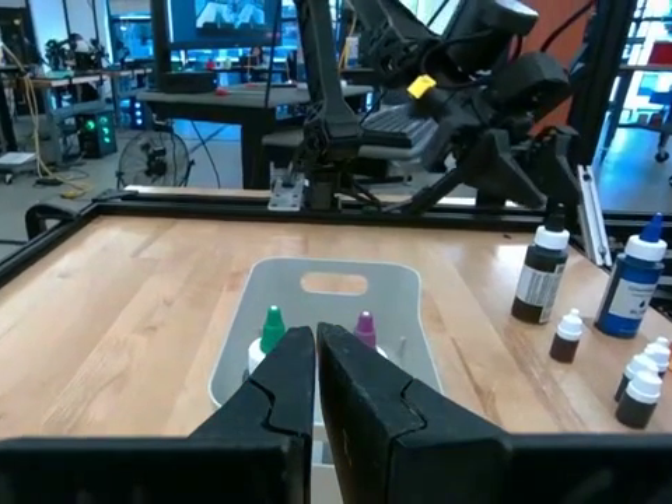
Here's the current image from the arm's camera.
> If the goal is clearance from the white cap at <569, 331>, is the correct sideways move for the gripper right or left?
left
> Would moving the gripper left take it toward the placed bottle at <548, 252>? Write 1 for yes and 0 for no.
0
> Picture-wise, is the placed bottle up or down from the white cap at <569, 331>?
up
